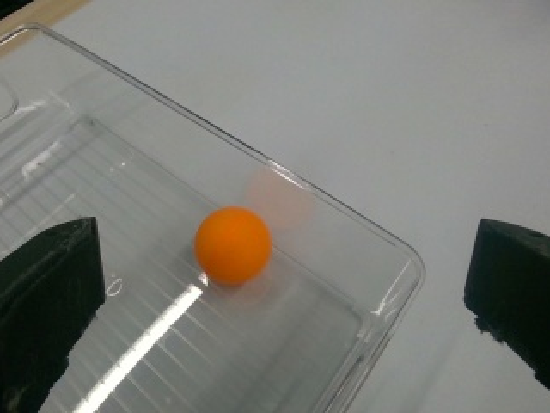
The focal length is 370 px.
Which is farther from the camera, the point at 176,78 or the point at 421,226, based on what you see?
the point at 176,78

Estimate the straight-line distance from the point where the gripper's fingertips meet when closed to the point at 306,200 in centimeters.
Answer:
13.1

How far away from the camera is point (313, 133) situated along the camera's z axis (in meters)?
0.272

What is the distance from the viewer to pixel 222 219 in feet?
0.625

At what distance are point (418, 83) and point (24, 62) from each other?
0.915 feet

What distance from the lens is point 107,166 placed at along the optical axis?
257 mm

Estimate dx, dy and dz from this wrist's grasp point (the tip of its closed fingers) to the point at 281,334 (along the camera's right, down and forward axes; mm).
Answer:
(1, 61, 86)

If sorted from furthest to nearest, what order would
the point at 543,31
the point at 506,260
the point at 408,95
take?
the point at 543,31 → the point at 408,95 → the point at 506,260

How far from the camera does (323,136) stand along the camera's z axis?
10.61 inches

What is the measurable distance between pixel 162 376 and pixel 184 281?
5.1 centimetres

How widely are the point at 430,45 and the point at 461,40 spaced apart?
2.7cm

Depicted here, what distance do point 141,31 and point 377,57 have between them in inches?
8.37

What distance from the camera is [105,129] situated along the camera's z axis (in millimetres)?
275

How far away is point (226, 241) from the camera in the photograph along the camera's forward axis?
18.5 cm

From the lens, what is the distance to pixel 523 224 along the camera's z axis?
0.233 m

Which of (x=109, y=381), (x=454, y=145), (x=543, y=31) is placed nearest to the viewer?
(x=109, y=381)

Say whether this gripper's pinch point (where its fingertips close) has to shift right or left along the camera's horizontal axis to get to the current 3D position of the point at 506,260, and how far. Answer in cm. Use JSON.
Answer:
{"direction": "right", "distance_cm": 4.6}

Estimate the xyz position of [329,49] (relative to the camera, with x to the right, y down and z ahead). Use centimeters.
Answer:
(4.5, -13.3, 31.8)

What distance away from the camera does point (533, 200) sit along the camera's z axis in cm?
24.1

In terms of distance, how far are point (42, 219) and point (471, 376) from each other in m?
0.266

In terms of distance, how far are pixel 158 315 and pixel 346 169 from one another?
150mm

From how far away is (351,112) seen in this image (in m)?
0.281

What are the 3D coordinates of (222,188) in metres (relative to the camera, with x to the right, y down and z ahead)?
(-0.035, -0.012, 0.248)

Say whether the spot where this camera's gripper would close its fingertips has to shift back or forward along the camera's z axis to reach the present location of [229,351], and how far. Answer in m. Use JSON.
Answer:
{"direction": "forward", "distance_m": 0.081}

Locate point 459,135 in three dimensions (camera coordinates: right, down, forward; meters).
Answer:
(0.128, -0.050, 0.268)

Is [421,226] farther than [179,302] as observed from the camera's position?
Yes
